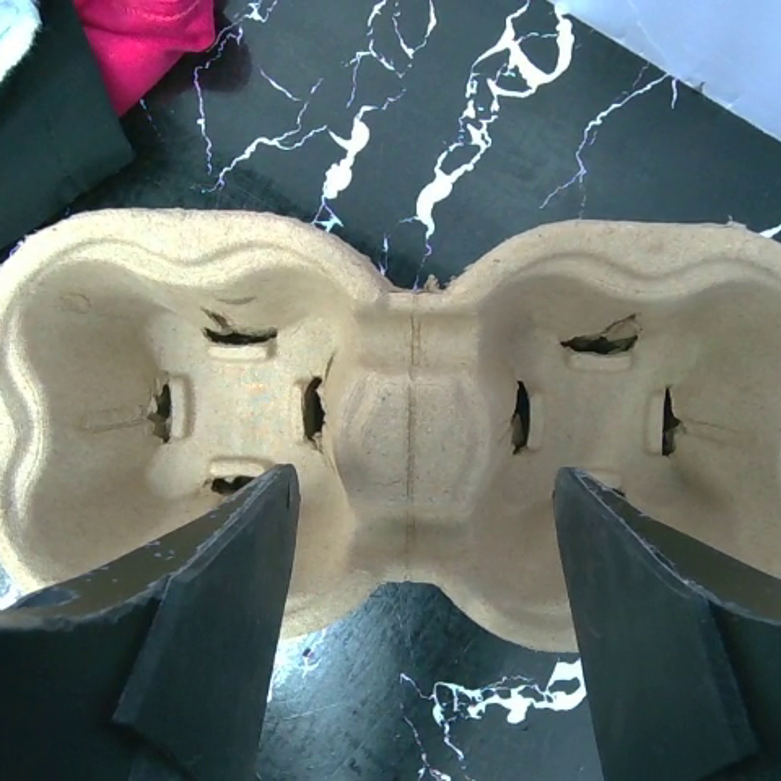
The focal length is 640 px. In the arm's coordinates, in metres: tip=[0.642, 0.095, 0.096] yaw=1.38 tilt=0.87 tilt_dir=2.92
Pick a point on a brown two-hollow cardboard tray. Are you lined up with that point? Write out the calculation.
Brown two-hollow cardboard tray: at (414, 415)
Spot straight below the gripper: (424, 479)
Offset right in the picture ≈ -0.003 m
Offset up in the picture ≈ 0.015 m
Picture right, in the arm's axes = (cos(yaw), sin(yaw)) = (cos(1.38), sin(1.38)) = (0.190, 0.982)
Picture up, in the arm's axes = (-sin(yaw), cos(yaw)) = (-0.982, 0.190)
Move = offset right × picture right + offset up × picture up = -0.003 × (0.190, 0.982) + 0.015 × (-0.982, 0.190) = (-0.015, 0.000) m
New position = tip + move = (0.642, 0.095) + (-0.015, 0.000) = (0.627, 0.095) m
Length of the move = √((-0.015)² + 0.000²) = 0.015 m
Lined up (within 0.02 m)? 0.015 < 0.02, so yes
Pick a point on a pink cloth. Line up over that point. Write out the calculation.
Pink cloth: at (150, 33)
Spot straight below the gripper: (424, 479)
Offset right in the picture ≈ -0.086 m
Offset up in the picture ≈ 0.137 m
Picture right, in the arm's axes = (cos(yaw), sin(yaw)) = (cos(1.38), sin(1.38)) = (0.190, 0.982)
Picture up, in the arm's axes = (-sin(yaw), cos(yaw)) = (-0.982, 0.190)
Move = offset right × picture right + offset up × picture up = -0.086 × (0.190, 0.982) + 0.137 × (-0.982, 0.190) = (-0.151, -0.058) m
New position = tip + move = (0.642, 0.095) + (-0.151, -0.058) = (0.491, 0.037) m
Length of the move = √((-0.151)² + (-0.058)²) = 0.162 m
Lined up before moving (within 0.02 m)? 0.162 ≥ 0.02, so no
